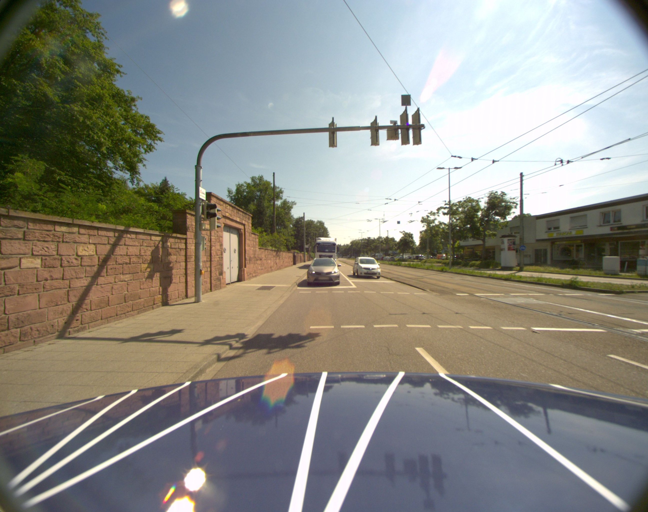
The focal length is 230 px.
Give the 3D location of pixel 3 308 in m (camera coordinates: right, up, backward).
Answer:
(-4.68, -0.72, -3.31)

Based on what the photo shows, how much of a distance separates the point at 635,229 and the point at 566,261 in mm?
5315

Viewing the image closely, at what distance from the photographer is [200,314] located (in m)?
6.31

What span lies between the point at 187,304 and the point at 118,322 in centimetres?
155

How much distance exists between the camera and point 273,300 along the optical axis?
8.54 meters

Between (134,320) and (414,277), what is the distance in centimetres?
1704

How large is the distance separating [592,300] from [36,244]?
15489 millimetres

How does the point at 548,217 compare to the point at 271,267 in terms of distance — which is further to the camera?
the point at 548,217

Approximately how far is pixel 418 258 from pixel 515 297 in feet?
219

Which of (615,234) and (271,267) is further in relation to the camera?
(615,234)

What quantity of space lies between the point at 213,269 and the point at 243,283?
341cm

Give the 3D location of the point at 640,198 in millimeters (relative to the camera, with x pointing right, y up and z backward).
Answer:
(28757, 5475, -20789)

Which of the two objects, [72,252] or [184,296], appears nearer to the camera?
[72,252]

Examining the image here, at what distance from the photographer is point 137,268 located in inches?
222

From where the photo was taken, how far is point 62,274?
4051 mm

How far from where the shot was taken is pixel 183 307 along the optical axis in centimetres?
647

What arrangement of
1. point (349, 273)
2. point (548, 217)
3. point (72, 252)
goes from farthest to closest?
point (548, 217), point (349, 273), point (72, 252)

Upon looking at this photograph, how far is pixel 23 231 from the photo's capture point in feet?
11.6

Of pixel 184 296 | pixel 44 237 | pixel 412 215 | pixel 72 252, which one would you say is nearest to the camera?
pixel 44 237

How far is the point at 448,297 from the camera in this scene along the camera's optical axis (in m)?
9.32

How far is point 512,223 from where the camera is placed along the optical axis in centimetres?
3494

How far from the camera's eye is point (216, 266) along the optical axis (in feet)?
30.9

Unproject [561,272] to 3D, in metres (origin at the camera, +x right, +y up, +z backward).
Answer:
(22.10, -1.33, -21.29)
